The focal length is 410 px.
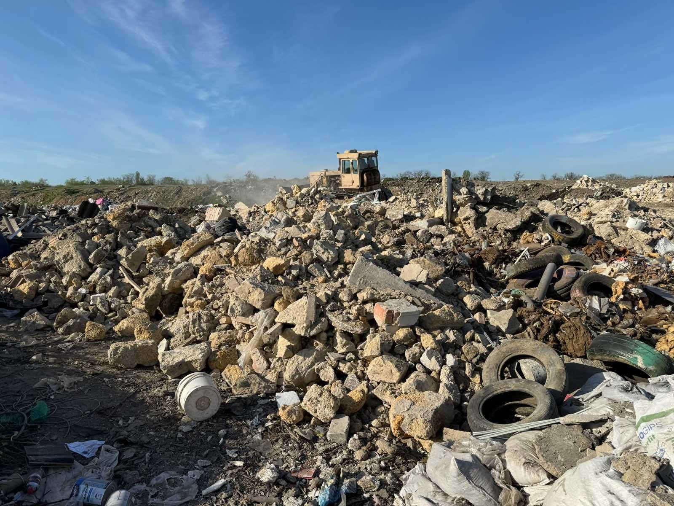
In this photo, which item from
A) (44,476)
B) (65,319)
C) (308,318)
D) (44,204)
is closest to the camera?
(44,476)

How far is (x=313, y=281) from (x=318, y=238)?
3.76 ft

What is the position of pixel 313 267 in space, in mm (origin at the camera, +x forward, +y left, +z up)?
(6363, 363, -232)

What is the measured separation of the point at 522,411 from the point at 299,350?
8.36 feet

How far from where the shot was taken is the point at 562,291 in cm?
688

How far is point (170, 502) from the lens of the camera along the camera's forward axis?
10.3ft

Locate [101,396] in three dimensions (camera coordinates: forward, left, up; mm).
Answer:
(4562, 2619, -1592)

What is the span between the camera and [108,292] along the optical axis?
7277 mm

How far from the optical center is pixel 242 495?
325cm

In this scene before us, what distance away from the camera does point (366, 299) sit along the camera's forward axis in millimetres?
5375

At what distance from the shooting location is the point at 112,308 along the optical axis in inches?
275

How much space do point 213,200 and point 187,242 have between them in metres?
21.5

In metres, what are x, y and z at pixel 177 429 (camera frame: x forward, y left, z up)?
(4.07, 1.59, -1.75)

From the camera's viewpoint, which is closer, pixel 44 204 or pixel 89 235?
pixel 89 235

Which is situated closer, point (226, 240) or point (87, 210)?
point (226, 240)

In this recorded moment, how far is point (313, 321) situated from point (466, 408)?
200 cm

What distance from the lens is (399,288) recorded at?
579 centimetres

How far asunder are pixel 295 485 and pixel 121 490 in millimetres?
1331

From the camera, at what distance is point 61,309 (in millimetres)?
7309

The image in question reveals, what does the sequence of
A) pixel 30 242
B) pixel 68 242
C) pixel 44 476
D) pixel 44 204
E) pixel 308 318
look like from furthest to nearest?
pixel 44 204 > pixel 30 242 > pixel 68 242 > pixel 308 318 > pixel 44 476

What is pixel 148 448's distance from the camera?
3770mm

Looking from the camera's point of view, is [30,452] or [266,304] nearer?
[30,452]

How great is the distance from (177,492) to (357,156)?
14152 millimetres
